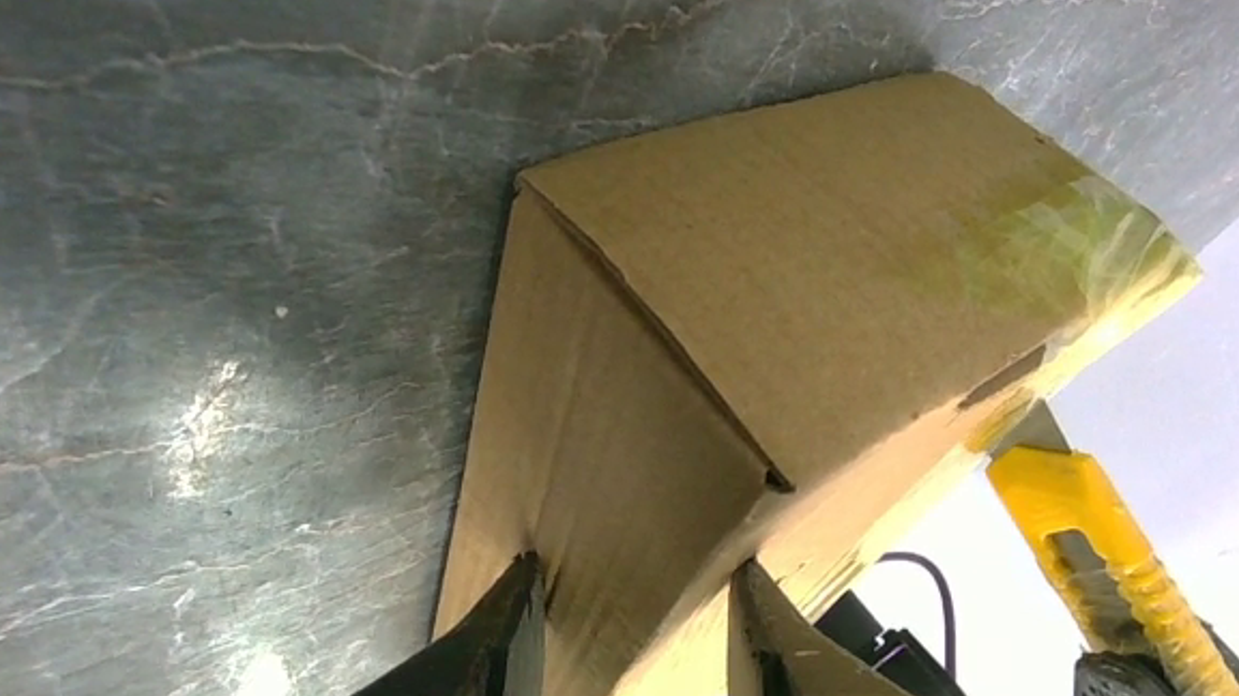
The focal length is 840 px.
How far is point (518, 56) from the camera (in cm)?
8.7
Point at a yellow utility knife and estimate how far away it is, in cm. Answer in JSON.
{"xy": [1094, 553], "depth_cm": 15.7}
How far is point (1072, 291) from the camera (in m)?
0.11
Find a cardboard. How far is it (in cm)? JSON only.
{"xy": [774, 321], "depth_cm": 9.2}
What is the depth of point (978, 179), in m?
0.12
